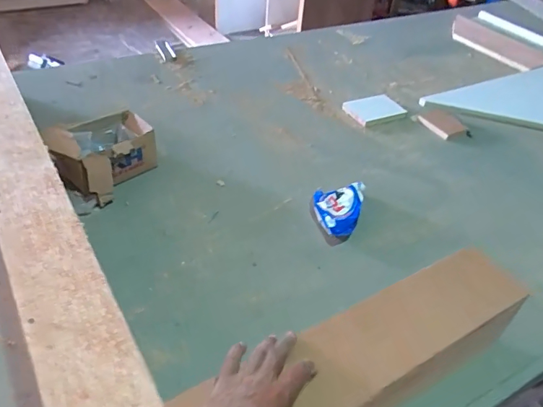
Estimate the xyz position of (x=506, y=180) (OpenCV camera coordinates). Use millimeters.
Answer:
(526, -52, 1032)

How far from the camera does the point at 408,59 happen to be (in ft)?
5.30

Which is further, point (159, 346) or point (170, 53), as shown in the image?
point (170, 53)

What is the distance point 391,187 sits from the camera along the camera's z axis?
974 mm

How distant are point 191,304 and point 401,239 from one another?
39.8cm

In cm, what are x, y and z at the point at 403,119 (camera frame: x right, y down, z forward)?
(35.4, -22.6, 123.8)

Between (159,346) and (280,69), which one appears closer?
(159,346)

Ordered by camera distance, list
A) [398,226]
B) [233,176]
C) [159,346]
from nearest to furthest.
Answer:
[159,346] < [398,226] < [233,176]

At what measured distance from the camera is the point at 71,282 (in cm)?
57.5

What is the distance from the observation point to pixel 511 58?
169.2 centimetres

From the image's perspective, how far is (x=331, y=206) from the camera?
0.87m

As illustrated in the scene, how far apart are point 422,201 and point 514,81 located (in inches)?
30.59

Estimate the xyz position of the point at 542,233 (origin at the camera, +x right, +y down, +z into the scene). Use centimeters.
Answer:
(54.0, 6.0, 91.9)

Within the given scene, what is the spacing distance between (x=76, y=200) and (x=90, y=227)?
0.243 ft

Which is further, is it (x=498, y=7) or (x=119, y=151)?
(x=498, y=7)

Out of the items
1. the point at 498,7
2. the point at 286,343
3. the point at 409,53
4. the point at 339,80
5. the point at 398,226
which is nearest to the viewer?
the point at 286,343

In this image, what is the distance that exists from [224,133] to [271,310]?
1.627 ft

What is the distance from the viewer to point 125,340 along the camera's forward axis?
0.52 m

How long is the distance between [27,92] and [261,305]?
0.93 m

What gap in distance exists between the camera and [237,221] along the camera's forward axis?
867mm

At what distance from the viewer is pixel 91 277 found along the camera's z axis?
0.58 metres

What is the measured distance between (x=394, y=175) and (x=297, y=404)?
0.66 meters

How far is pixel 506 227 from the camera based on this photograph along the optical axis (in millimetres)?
919
